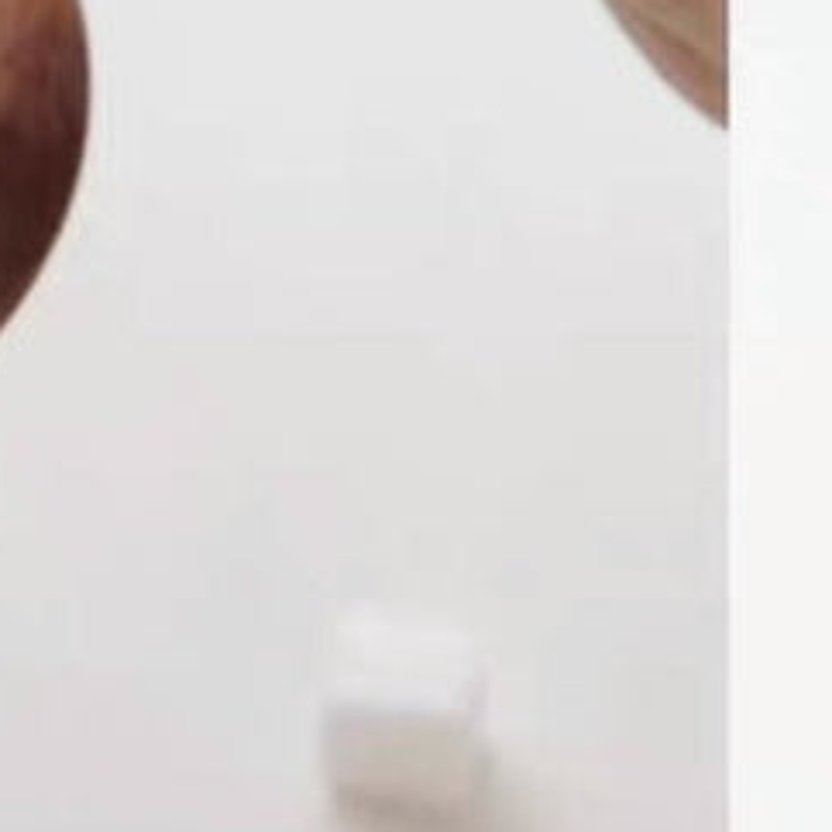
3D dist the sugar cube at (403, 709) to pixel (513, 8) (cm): 11
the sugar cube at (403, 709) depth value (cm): 85
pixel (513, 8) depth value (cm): 92
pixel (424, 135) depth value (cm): 91
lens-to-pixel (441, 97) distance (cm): 91
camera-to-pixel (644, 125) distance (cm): 91
